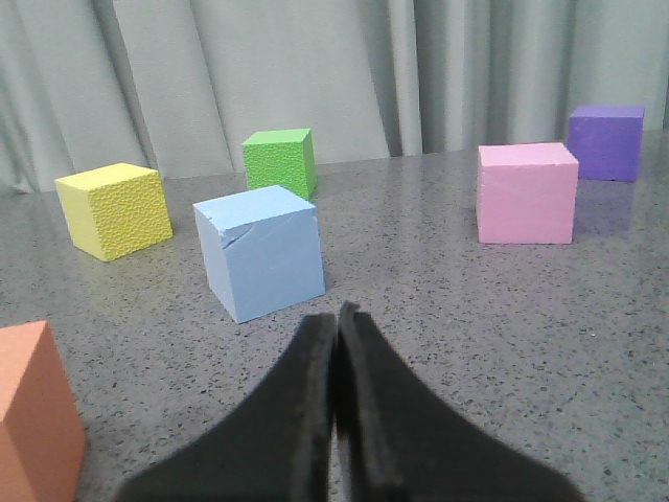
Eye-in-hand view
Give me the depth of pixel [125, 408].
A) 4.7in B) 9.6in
B
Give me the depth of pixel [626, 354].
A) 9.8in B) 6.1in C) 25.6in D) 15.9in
A
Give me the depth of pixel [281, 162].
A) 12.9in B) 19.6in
B
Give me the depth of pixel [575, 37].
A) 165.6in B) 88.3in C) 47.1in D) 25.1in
D
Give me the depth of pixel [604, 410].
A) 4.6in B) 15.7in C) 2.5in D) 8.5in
D
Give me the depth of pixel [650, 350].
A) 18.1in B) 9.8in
B
